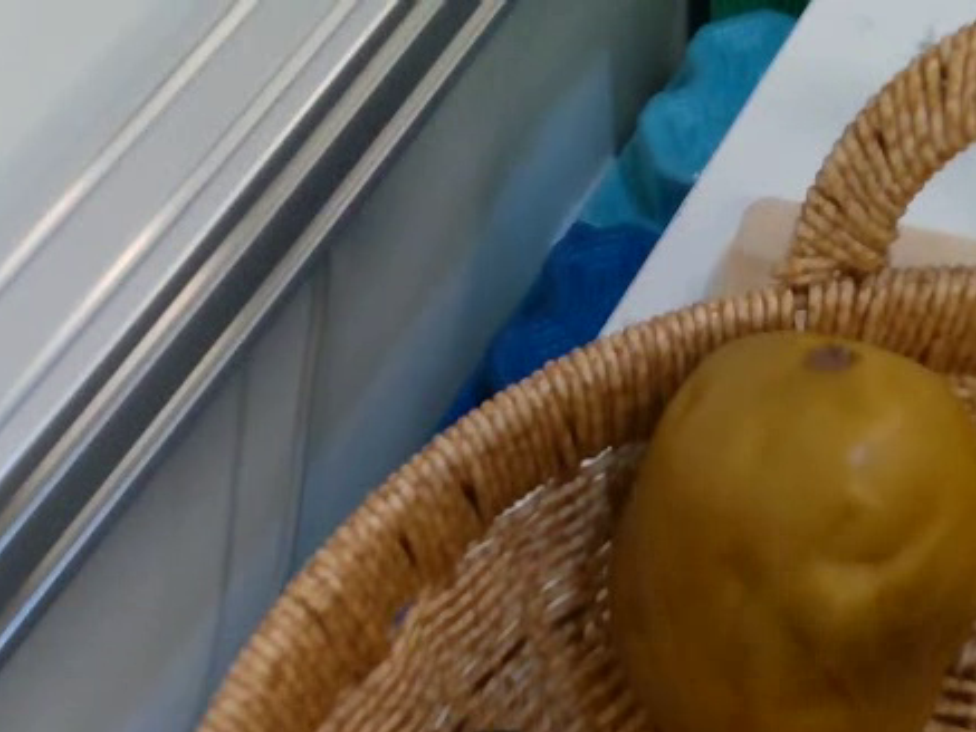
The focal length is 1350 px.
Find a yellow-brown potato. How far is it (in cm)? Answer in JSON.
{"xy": [805, 561], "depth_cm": 21.0}
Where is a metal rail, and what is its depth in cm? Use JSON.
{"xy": [119, 422], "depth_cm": 39.1}
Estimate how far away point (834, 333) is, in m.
0.249
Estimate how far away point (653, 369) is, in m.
0.248
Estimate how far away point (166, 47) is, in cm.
44.8
